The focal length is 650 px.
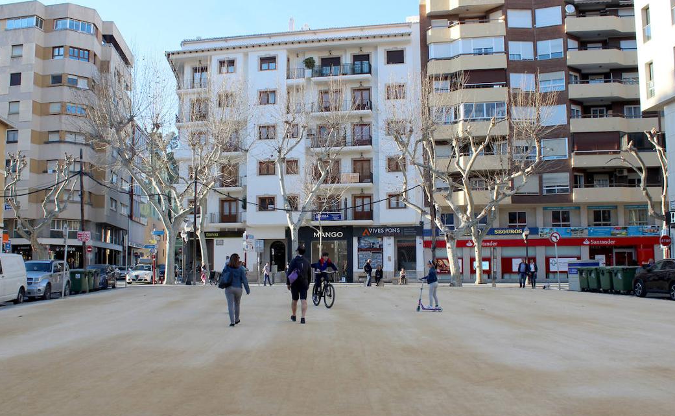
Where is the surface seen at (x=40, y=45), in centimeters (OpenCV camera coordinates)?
(-2676, -1470, 5818)

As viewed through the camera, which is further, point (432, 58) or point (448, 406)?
point (432, 58)

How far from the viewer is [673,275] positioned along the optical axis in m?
24.3

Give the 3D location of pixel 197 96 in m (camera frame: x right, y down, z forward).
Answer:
(-9.44, -7.54, 43.72)

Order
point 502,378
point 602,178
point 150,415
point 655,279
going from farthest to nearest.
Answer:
1. point 602,178
2. point 655,279
3. point 502,378
4. point 150,415

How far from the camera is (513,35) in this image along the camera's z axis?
51313mm

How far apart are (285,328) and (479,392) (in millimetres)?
6864

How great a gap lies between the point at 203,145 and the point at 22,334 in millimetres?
30489

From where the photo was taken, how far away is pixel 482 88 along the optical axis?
50.1 m

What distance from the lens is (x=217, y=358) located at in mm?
9273

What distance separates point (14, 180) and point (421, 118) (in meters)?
26.2

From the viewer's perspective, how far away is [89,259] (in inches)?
2333

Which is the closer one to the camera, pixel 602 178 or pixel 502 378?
pixel 502 378

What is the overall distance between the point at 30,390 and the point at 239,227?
157ft

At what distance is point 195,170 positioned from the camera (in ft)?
133

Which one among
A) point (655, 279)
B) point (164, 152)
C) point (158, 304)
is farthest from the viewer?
point (164, 152)

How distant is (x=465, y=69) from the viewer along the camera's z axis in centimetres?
5068

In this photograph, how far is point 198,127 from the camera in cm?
4258

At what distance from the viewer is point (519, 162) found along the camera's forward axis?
133 feet

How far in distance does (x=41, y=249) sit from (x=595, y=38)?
44.8 metres

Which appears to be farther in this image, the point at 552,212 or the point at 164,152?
the point at 552,212

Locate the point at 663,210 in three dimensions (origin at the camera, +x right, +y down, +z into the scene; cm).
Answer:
(1872, 13, 3780)

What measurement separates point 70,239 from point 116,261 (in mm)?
12716
